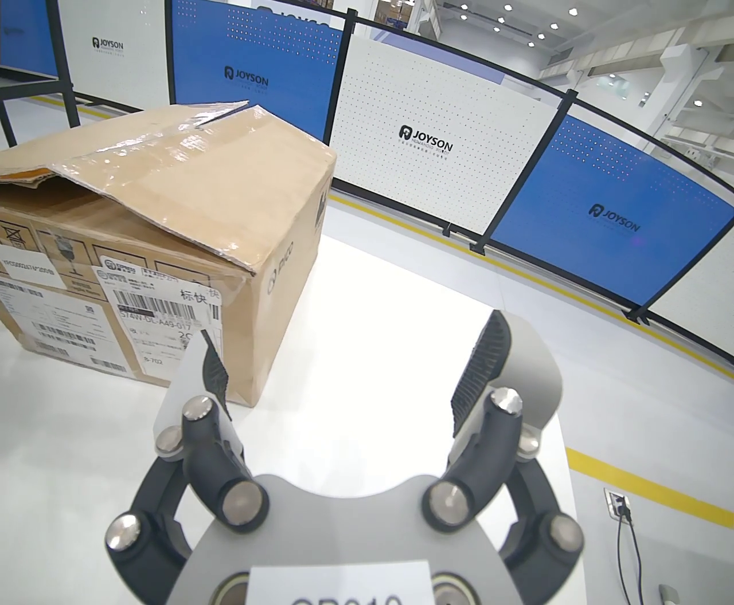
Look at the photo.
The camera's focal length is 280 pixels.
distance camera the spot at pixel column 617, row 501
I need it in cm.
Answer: 97.9 centimetres
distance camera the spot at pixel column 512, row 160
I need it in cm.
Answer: 196.3 centimetres
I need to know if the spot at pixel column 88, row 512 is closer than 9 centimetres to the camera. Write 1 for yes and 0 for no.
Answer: 0
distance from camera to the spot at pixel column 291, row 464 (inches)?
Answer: 9.7 inches
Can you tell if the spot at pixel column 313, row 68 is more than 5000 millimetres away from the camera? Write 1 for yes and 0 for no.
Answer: 0
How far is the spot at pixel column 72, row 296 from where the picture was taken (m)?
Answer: 0.192 metres
